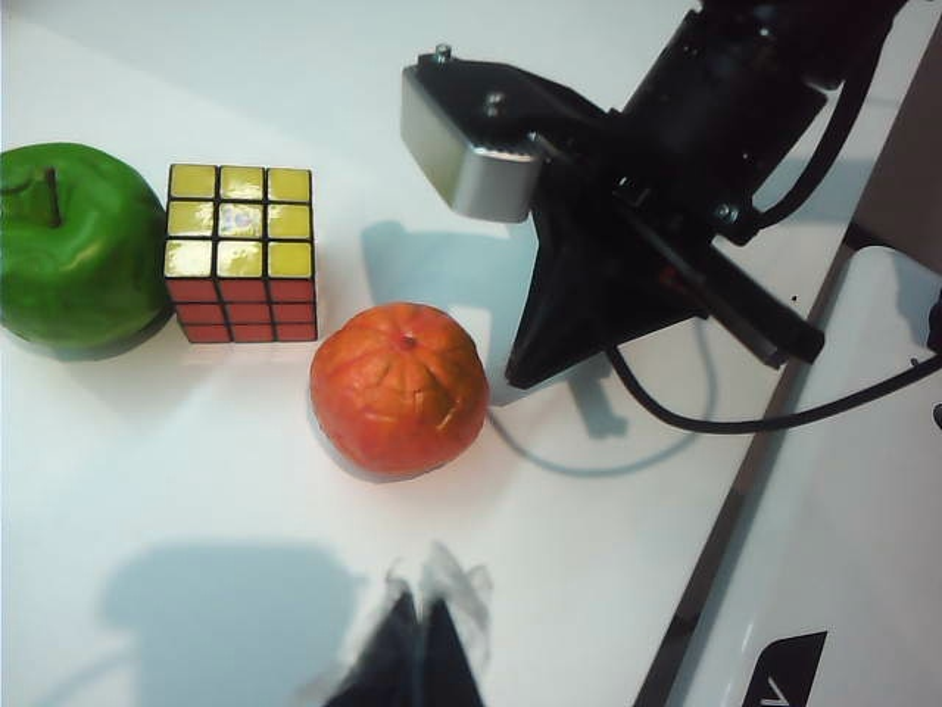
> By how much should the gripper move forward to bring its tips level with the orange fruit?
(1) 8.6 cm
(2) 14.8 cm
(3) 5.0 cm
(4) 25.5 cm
(2)
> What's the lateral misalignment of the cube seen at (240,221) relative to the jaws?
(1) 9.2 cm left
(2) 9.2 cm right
(1)
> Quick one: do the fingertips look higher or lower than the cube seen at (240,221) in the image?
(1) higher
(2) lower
(2)
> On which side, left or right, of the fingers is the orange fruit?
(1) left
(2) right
(1)
